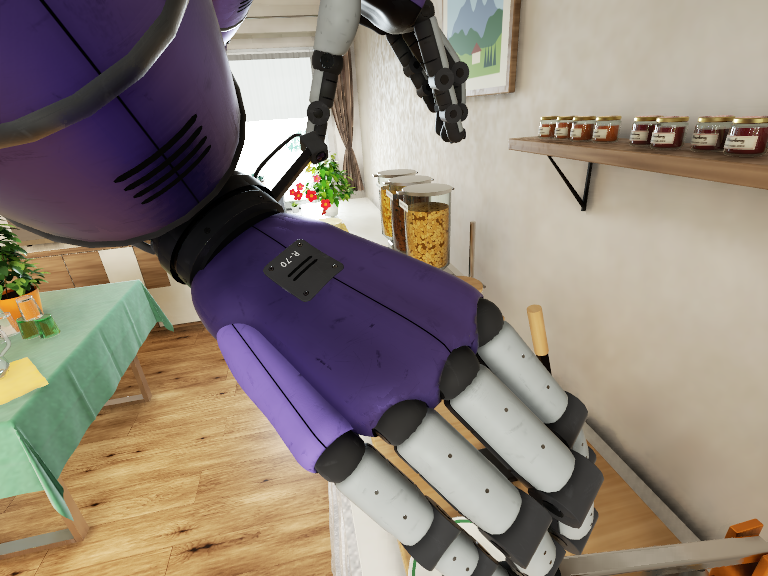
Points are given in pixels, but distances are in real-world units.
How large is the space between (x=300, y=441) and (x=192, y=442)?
2.397 m

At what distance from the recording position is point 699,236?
2.141ft

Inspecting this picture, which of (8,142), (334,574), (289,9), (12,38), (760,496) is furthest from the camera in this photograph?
(289,9)

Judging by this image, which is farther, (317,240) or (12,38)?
(317,240)

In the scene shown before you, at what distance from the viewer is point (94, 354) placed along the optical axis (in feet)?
5.963

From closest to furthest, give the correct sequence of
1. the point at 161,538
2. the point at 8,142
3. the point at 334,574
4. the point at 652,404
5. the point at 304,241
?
the point at 8,142
the point at 304,241
the point at 652,404
the point at 334,574
the point at 161,538

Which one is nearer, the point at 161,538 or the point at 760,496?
the point at 760,496

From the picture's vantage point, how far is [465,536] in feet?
0.683

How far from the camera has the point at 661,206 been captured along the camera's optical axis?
2.340ft

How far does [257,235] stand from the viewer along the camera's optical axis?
0.835 feet

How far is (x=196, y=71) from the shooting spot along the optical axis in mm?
140

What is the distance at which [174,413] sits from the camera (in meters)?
2.432

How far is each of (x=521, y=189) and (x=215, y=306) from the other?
1.089 metres

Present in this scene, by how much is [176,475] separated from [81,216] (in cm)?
228.8

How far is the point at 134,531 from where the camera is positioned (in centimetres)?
174.1

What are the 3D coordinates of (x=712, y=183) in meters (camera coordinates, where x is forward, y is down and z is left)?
(0.620, -0.164, -0.517)

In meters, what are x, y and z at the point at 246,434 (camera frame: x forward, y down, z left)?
(2.233, 0.831, 0.780)

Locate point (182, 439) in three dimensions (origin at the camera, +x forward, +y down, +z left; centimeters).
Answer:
(222.8, 85.7, 114.0)

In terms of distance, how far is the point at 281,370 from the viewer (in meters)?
0.210

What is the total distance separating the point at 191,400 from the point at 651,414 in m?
2.530

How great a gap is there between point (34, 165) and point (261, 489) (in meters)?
2.102

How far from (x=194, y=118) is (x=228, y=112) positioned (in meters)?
0.039

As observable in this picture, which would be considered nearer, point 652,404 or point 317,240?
point 317,240
